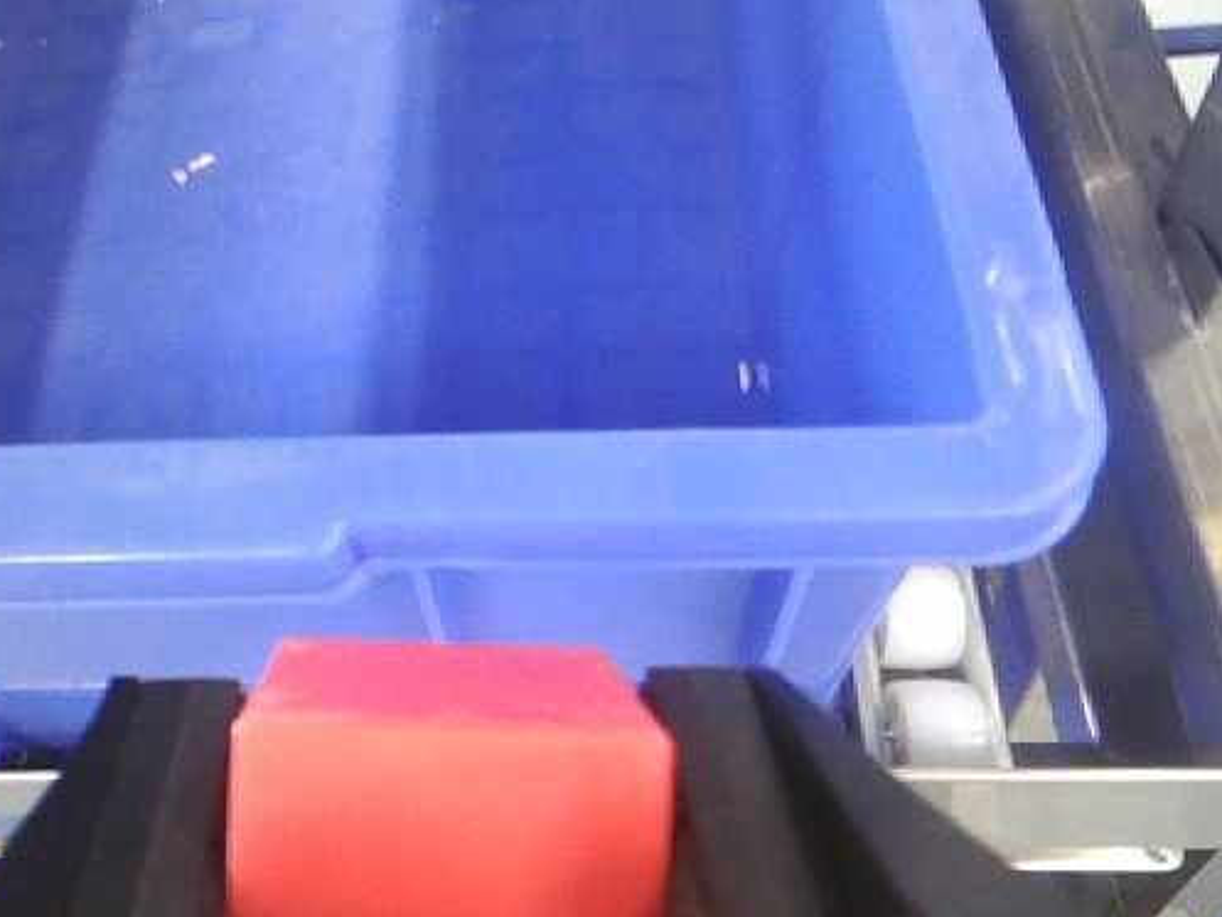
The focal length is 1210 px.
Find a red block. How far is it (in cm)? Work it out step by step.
Pixel: (446, 849)
Edges: (227, 848), (672, 848)
Span in pixels = 672 - 227 = 445 px
True span ≈ 3.4 cm
Distance from the camera = focal length × true span / span in pixels = 1210 × 3.4 / 445 = 9.2 cm
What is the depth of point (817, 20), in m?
0.310
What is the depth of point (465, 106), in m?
0.480
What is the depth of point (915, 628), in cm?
35.7
